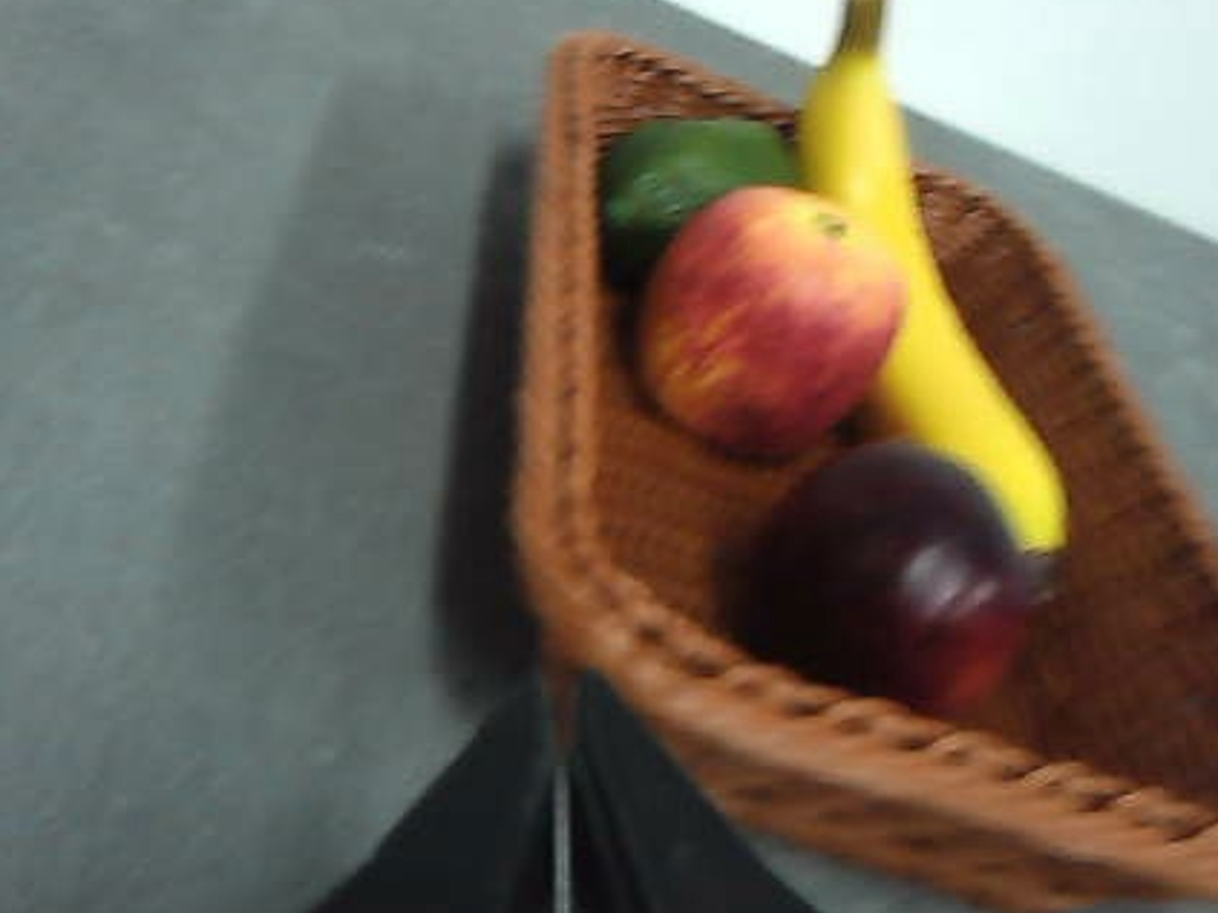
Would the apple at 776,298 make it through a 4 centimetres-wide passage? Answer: No.
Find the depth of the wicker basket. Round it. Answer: About 31 centimetres.
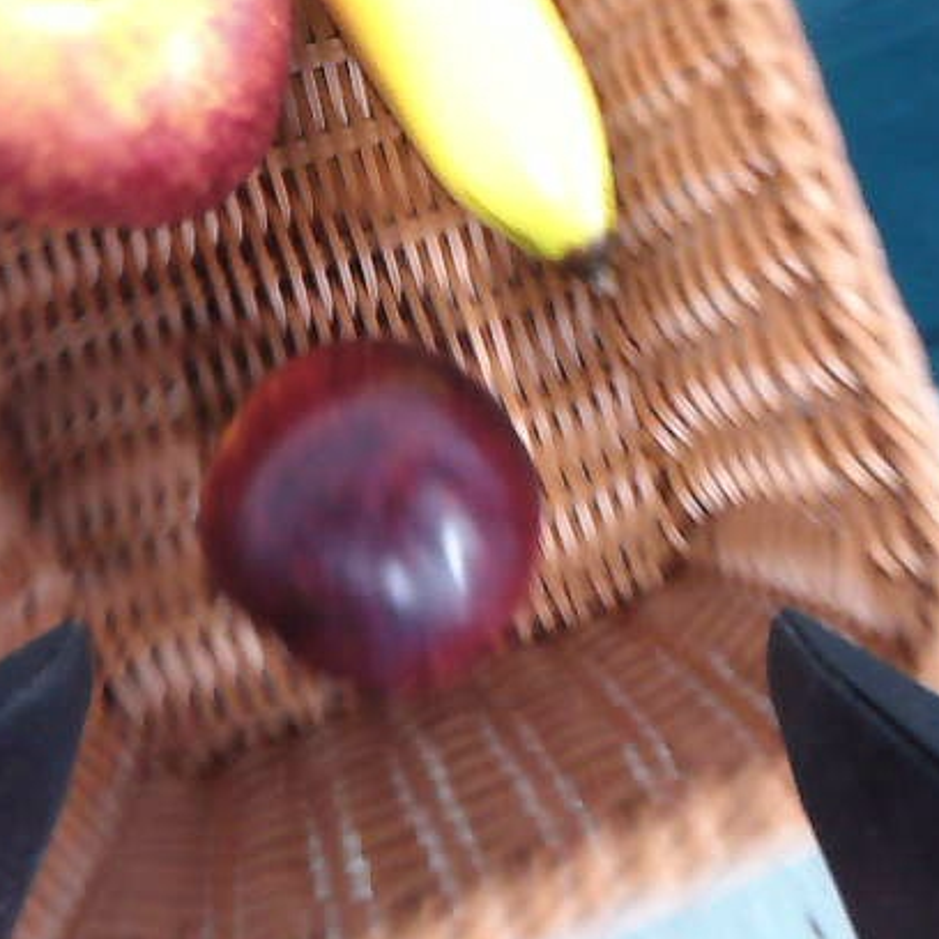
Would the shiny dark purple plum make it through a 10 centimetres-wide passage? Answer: Yes.
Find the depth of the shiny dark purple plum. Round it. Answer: About 16 centimetres.
